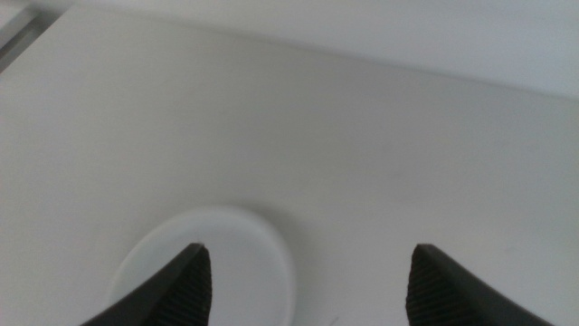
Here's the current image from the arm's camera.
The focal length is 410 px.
how far left or right do the fingers have to go to be in line with the bowl near 241,258
a: 5.6 cm to the right
b: 5.6 cm to the left
Answer: b
I need the approach-axis distance from the fingertips to the bowl near 241,258.
a: 26.7 cm
b: 41.2 cm
Answer: a
